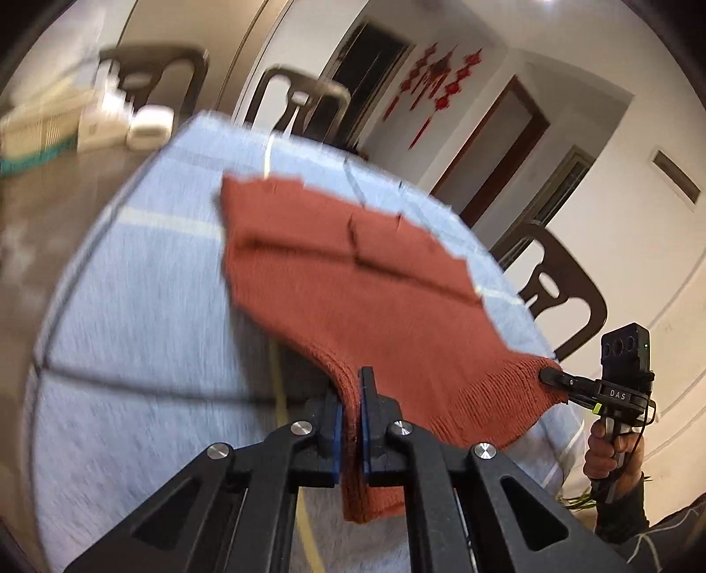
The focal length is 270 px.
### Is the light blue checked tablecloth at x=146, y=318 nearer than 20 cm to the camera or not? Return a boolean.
True

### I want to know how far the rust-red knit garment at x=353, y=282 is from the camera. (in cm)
Depth: 26 cm.

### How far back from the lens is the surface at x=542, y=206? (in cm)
It's 226 cm away.

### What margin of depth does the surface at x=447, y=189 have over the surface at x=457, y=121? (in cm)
Around 83 cm, I think.

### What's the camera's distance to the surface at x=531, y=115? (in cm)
205 cm.

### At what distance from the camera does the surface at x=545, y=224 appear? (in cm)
Somewhere near 226 cm.

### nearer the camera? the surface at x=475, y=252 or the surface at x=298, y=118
The closer one is the surface at x=475, y=252.

